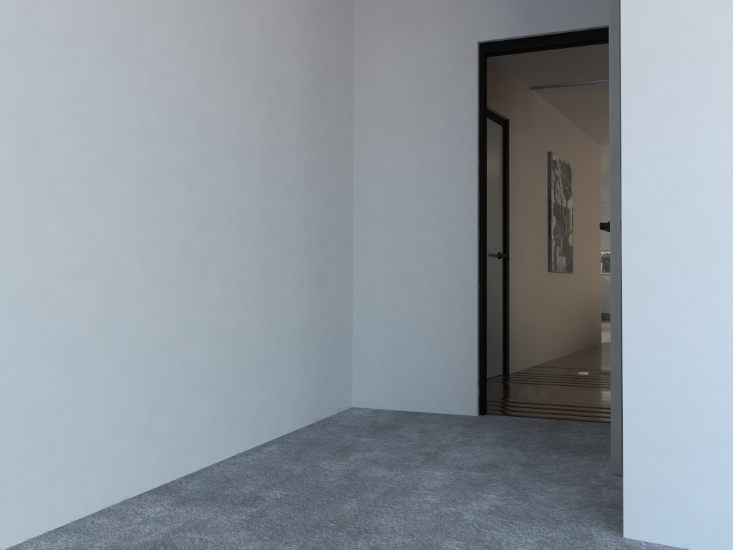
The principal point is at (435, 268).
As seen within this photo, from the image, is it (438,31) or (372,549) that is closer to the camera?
(372,549)

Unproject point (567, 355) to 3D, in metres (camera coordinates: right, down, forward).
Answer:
(1.36, 0.90, 6.52)

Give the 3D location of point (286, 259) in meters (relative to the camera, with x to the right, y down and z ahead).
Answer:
(-0.72, -0.04, 3.06)

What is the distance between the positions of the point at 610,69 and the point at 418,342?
6.03 feet

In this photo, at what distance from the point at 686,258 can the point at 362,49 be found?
265cm

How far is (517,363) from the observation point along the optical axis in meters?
5.30

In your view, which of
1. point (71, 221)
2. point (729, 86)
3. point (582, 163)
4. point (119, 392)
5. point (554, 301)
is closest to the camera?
point (729, 86)

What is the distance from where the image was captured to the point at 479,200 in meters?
3.54

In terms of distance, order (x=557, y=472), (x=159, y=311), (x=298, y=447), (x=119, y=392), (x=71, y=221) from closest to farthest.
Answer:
(x=71, y=221)
(x=119, y=392)
(x=159, y=311)
(x=557, y=472)
(x=298, y=447)

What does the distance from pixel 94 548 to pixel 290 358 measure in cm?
142

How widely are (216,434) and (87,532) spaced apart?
741 mm

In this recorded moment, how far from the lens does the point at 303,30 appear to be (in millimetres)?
3223

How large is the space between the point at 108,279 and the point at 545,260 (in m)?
4.48

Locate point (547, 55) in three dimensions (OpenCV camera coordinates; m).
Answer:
(0.86, -1.65, 4.86)

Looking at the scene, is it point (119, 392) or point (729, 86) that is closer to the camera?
point (729, 86)

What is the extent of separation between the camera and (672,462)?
5.76ft

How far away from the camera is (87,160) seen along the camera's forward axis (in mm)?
1978

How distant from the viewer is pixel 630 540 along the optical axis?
1791 mm

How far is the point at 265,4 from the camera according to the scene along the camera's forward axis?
2909 millimetres

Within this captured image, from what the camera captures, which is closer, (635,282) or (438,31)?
(635,282)

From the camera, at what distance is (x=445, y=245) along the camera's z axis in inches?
141

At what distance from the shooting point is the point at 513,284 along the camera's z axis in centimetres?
524

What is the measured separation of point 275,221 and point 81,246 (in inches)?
42.6
